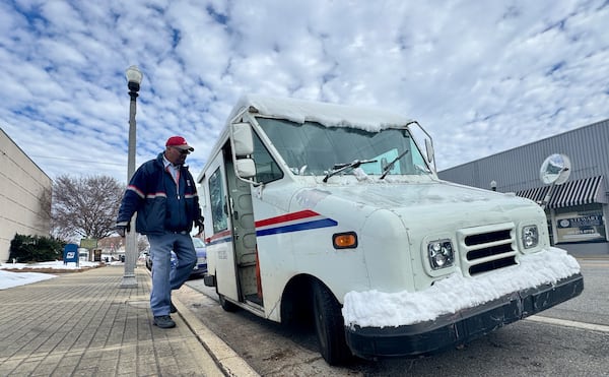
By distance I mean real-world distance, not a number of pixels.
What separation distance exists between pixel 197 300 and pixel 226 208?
133 inches

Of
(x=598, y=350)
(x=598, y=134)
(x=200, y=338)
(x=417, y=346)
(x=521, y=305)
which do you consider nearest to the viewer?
(x=417, y=346)

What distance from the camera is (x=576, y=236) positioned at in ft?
61.7

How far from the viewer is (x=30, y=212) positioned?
98.7 feet

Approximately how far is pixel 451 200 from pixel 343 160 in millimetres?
1169

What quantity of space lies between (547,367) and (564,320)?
1.59 m

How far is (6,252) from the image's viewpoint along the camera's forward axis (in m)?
24.0

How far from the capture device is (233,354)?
3172 millimetres

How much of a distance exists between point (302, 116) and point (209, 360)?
7.87 feet

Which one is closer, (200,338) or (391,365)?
(391,365)

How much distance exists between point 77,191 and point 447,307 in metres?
42.2

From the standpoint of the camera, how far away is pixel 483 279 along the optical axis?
235 centimetres

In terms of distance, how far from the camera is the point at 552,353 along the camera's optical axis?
286 centimetres

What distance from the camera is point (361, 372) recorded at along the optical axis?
2.60 m

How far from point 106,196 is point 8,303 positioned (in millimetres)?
35080

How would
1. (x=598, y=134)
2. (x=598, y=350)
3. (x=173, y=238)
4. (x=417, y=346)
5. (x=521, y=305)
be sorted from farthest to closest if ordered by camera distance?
(x=598, y=134) > (x=173, y=238) > (x=598, y=350) > (x=521, y=305) > (x=417, y=346)

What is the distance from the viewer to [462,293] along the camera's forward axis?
7.18 feet

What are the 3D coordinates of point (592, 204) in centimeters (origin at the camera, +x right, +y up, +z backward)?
(1397, -79, -1791)

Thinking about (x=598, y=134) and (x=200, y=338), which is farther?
(x=598, y=134)

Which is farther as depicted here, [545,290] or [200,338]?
[200,338]

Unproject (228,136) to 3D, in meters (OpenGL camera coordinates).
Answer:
(-0.88, 0.60, -4.27)

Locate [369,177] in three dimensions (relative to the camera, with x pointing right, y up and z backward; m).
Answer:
(0.61, 0.10, -3.41)

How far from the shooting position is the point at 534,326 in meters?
3.61
